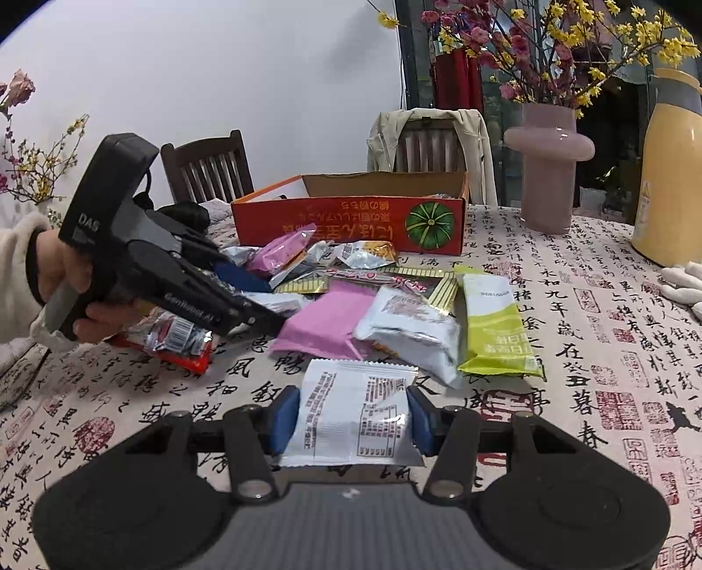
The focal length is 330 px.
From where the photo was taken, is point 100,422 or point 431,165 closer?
point 100,422

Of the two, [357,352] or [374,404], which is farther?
[357,352]

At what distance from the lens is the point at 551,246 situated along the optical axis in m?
0.37

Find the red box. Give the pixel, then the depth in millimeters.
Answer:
(351, 219), 379 millimeters

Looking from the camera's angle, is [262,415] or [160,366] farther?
[160,366]

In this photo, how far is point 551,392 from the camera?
6.87 inches

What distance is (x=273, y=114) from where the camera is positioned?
1315 millimetres

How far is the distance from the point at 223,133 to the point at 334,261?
1.08 m

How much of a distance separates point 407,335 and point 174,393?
6.70 inches

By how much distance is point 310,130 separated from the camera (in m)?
1.63

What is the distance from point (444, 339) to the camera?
20.6cm

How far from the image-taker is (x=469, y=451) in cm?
6.9

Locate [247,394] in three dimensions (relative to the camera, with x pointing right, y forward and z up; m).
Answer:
(-0.070, 0.204, -0.052)

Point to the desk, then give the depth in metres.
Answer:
(592, 351), 0.198 metres

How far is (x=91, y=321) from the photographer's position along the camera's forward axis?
180 millimetres

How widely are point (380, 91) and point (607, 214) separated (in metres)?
2.68

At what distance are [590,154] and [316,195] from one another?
0.49 m

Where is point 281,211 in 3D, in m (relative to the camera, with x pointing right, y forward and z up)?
(-0.092, 0.403, 0.137)

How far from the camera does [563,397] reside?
16.9 centimetres
